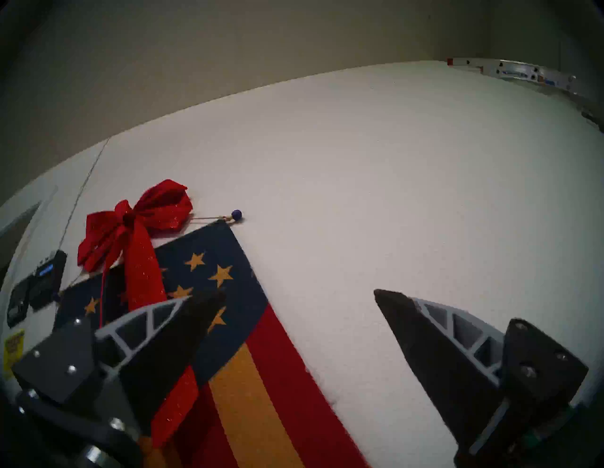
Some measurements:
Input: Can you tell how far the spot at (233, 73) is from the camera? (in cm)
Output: 132.5 cm
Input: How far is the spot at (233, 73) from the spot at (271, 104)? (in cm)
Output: 54.2 cm
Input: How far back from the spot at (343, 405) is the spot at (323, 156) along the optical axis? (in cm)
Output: 37.7 cm
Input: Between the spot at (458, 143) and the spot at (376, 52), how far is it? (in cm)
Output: 161.1 cm
